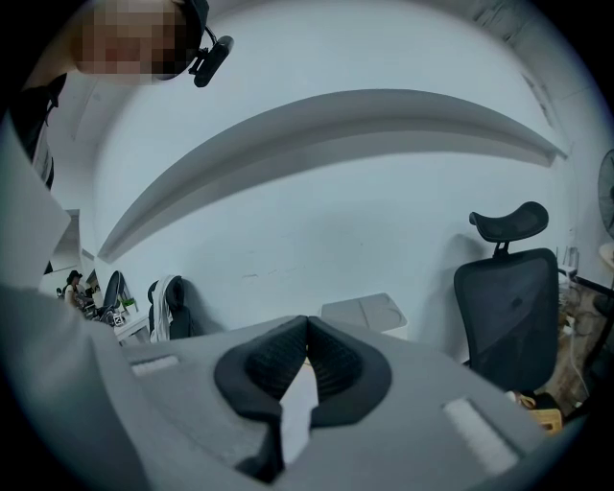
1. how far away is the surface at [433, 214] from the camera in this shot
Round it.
around 0.46 m
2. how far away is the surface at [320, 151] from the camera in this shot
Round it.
around 0.48 m
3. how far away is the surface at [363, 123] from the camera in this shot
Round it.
around 0.44 m
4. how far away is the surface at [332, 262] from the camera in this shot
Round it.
around 0.53 m
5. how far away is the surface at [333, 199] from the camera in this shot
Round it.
around 0.50 m
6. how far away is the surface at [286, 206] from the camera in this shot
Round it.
around 0.53 m
